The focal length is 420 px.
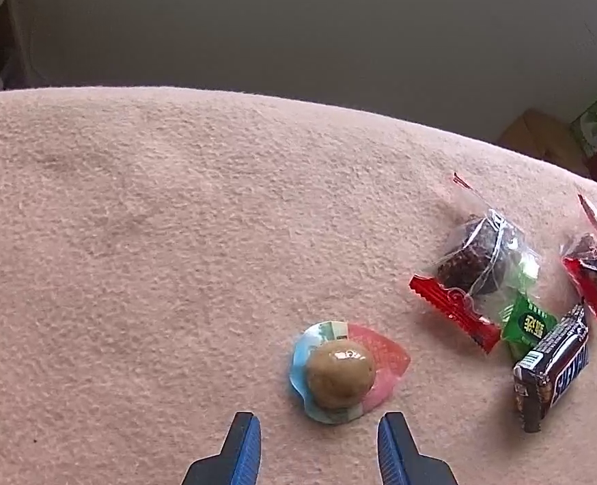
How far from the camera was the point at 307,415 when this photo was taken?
6.05 inches

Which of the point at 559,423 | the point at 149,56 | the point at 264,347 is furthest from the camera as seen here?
the point at 149,56

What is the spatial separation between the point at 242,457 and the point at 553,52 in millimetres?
867

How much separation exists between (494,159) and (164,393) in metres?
0.242

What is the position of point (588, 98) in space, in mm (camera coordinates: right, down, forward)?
(639, -359, 748)

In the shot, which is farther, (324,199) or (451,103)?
(451,103)

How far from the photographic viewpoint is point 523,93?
76.4 centimetres

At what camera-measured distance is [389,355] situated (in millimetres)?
166

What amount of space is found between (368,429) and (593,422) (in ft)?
0.511

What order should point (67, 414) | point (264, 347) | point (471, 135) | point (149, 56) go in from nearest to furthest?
point (67, 414) → point (264, 347) → point (149, 56) → point (471, 135)

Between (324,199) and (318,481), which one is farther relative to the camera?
(324,199)

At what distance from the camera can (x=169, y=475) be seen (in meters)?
0.130

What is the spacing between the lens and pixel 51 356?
0.450ft

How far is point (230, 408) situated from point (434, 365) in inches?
3.69

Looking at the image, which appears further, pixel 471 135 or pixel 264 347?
pixel 471 135

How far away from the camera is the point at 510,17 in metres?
0.589

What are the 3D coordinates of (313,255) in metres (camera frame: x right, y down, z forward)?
(0.006, 0.006, 0.187)

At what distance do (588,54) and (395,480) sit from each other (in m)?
0.901

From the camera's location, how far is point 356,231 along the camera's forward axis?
199 millimetres

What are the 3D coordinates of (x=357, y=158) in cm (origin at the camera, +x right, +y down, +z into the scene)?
(3.1, -4.6, 22.1)

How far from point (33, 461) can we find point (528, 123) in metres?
0.977

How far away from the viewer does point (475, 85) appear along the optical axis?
2.472 feet

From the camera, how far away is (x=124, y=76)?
2.196 feet
